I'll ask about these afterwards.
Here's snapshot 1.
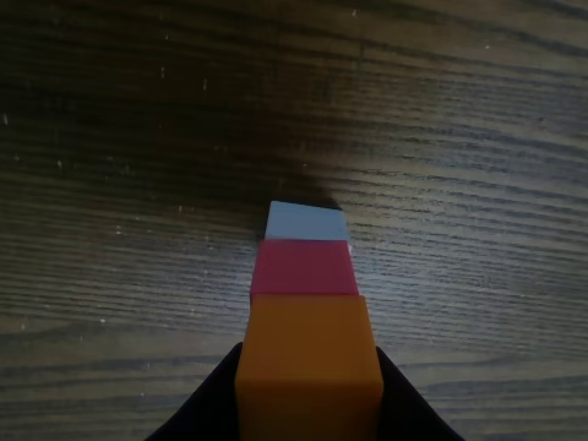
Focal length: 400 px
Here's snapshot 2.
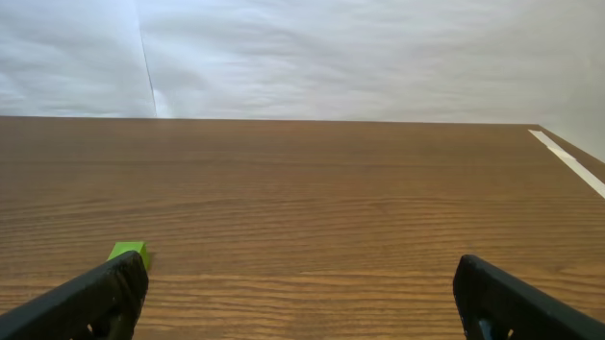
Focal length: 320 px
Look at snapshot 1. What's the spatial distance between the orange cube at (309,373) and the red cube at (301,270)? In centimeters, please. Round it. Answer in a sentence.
Going straight from the orange cube at (309,373) to the red cube at (301,270) covers 3 cm.
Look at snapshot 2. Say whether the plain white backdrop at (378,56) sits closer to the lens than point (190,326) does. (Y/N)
N
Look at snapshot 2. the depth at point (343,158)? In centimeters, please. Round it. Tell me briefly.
Along the camera's viewing axis, point (343,158) is 51 cm out.
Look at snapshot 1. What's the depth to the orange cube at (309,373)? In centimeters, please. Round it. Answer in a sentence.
The distance between the lens and the orange cube at (309,373) is 7 cm.
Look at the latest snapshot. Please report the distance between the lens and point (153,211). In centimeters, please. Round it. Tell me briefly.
The distance between the lens and point (153,211) is 38 cm.
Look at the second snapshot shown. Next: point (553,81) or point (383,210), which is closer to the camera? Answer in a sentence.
Weighing point (553,81) against point (383,210) for camera distance, the nearer is point (383,210).
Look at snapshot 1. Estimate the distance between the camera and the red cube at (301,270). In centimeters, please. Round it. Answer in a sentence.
In camera coordinates, the red cube at (301,270) has a depth of 10 cm.
